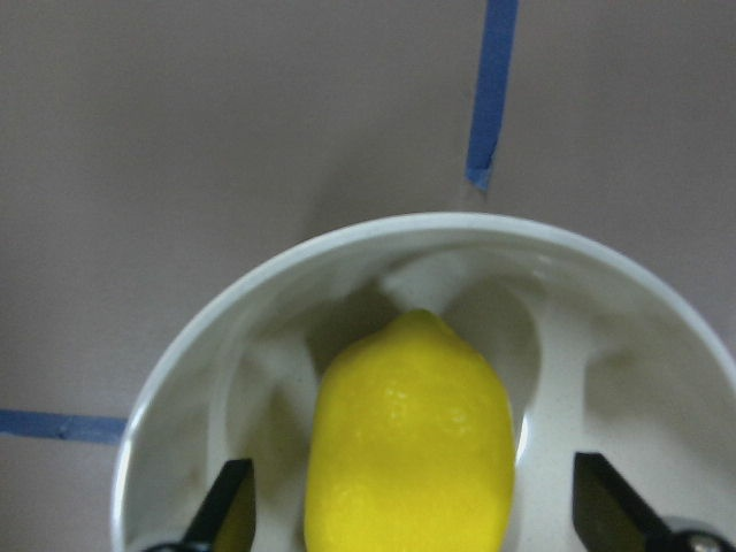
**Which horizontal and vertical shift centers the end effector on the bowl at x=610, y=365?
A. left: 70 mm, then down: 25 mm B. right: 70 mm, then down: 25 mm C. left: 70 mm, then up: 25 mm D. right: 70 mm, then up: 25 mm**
D

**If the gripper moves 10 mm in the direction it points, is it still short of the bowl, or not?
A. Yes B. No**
A

